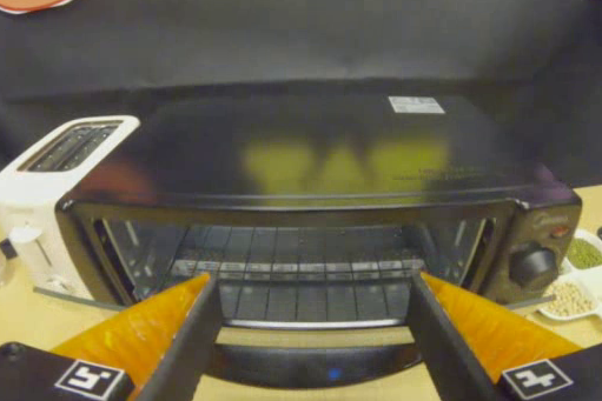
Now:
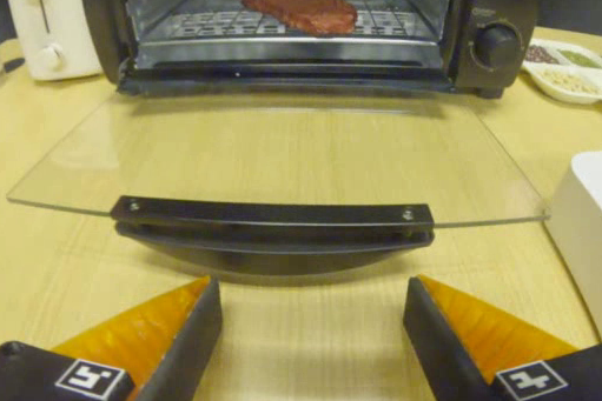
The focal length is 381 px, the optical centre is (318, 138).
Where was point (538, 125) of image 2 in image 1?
hidden
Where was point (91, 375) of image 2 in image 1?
on the gripper
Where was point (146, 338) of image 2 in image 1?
on the gripper
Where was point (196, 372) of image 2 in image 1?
on the gripper
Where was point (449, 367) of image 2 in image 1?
on the gripper
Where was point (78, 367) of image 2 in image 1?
on the gripper
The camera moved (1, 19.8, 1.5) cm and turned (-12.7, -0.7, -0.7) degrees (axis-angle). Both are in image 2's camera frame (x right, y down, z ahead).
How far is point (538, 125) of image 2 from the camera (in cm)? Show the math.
In image 1: hidden, so can't triangulate
Depth ≈ 28.3 cm
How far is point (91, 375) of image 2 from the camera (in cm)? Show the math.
In image 1: it moves with the camera, so can't triangulate
Depth ≈ 6.1 cm
